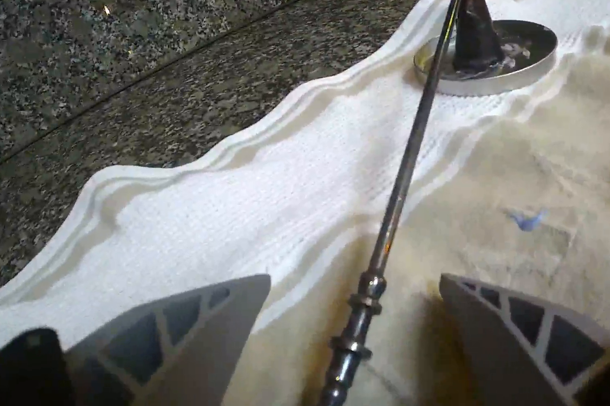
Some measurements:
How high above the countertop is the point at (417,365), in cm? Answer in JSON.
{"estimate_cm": 0.0}

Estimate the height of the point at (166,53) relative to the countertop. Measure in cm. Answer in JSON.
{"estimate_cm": 1.6}

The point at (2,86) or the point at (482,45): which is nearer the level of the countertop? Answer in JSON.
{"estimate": "point at (482,45)"}

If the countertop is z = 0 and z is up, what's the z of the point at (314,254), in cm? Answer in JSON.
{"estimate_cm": 0.0}

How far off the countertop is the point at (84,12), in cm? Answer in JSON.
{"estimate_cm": 9.2}

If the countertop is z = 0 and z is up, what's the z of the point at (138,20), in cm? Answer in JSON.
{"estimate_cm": 6.1}

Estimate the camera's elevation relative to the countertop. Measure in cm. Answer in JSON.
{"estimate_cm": 10.5}

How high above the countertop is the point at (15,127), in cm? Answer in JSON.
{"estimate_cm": 2.6}

